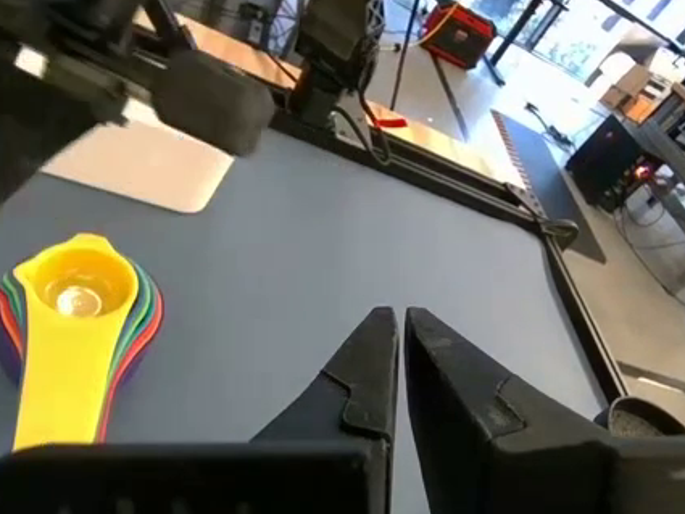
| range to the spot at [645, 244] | 340.4cm |
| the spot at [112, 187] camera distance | 42.2cm |
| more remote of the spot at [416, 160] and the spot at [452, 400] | the spot at [416, 160] |
